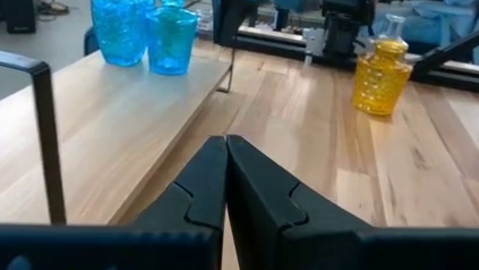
- how far do I still have to push forward to be even with the blue vase at x=122, y=5
- The blue vase at x=122, y=5: 0.397 metres.
- How far left or right should I steer the arm to line up with the blue vase at x=122, y=5?
- My estimate is 0.107 metres left.
